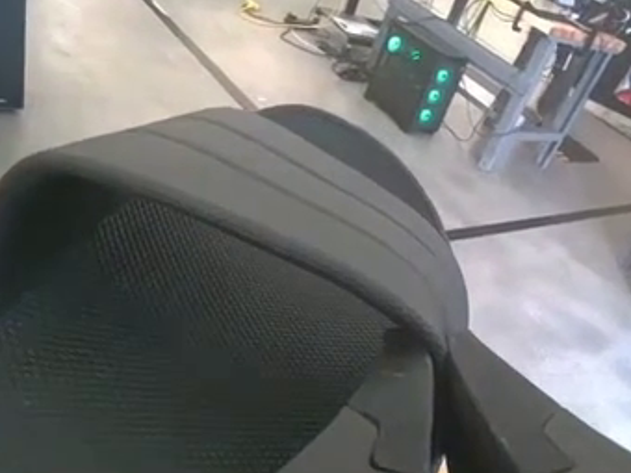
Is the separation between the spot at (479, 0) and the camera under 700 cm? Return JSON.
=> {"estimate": true}
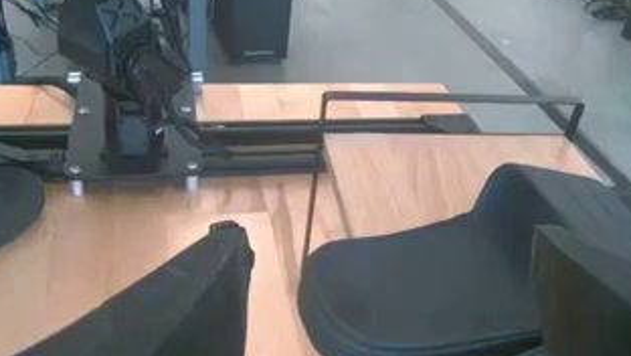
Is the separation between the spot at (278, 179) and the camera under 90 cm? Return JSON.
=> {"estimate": true}
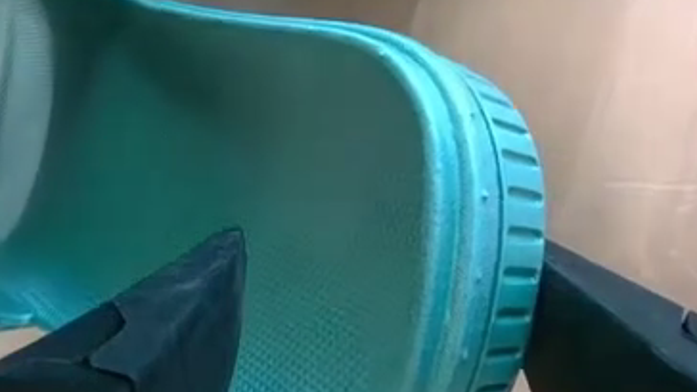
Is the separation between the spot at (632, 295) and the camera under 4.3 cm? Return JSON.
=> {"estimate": false}
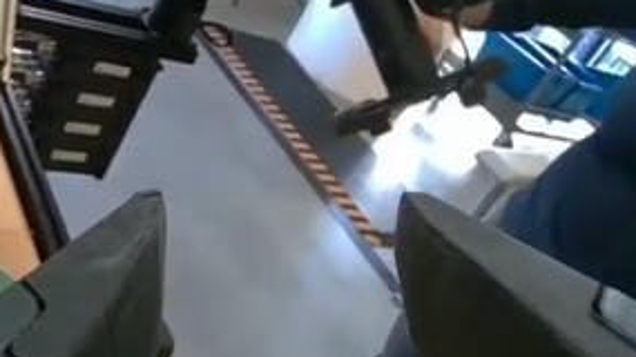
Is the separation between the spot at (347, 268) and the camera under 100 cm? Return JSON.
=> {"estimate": false}
